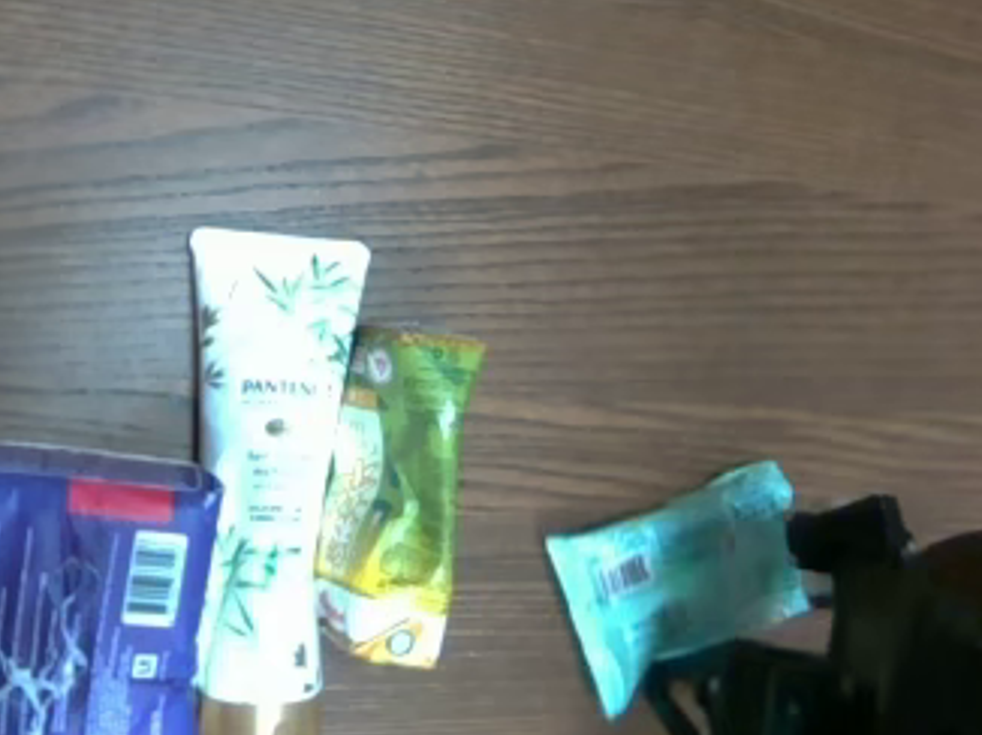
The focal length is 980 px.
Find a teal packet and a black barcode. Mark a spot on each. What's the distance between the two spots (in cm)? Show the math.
Teal packet: at (682, 576), depth ≈ 47.6 cm
Black barcode: at (158, 561), depth ≈ 35.1 cm
Difference across the image ≈ 23.4 cm
Depth difference = 47.6 − 35.1 = 12.5 cm
Straight-line distance = √(difference across the image² + depth difference²) = √(23.4² + 12.5²) = 26.5 cm
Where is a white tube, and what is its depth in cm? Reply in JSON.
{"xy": [278, 281], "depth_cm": 41.2}
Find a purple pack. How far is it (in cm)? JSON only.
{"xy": [31, 576], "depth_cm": 33.5}
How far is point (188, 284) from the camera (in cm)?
41.7
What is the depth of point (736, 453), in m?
0.495
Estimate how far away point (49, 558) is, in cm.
33.8
